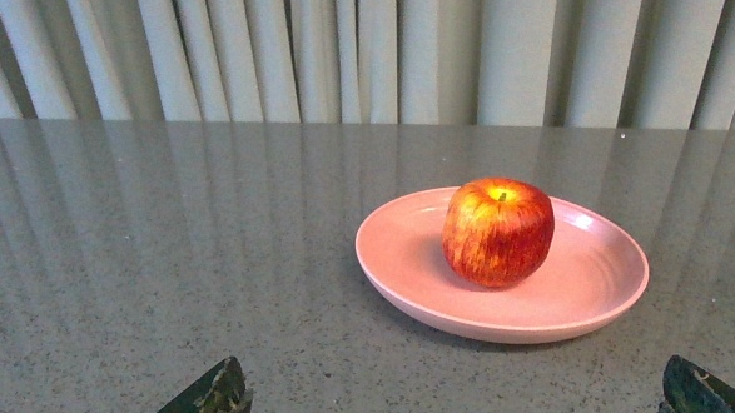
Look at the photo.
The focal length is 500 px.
When laying out callouts, which side of the apple, left or right, is farther from the gripper?
A. right B. left
A.
Compared with the right side of the image, does the left side show more or less of the apple?
A. more B. less
B.
Which half of the photo could you skip when looking for the part of the plate at pixel 591,277, right or left?
A. right B. left
B.
